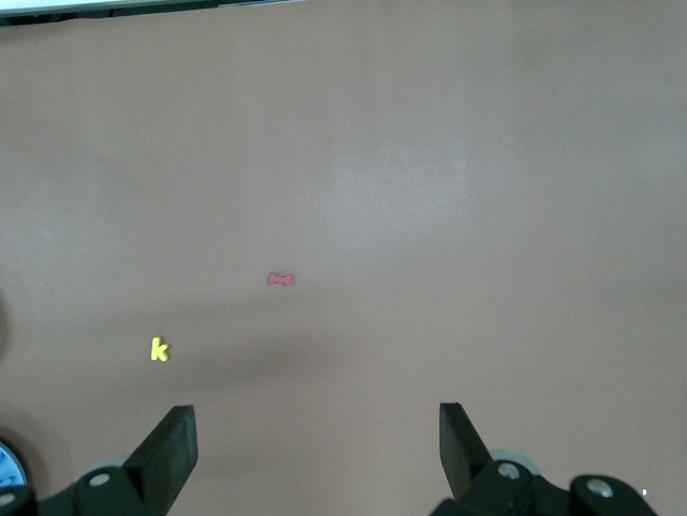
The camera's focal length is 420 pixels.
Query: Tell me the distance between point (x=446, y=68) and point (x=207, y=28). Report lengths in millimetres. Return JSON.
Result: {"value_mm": 349}
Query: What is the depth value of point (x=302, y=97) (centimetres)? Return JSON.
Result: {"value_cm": 60.1}
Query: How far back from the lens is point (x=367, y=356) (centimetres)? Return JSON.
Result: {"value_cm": 62.5}
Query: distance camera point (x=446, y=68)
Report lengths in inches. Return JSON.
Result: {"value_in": 23.9}
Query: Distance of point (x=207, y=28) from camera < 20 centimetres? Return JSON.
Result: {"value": false}
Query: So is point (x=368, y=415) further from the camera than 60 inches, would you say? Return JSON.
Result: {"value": false}
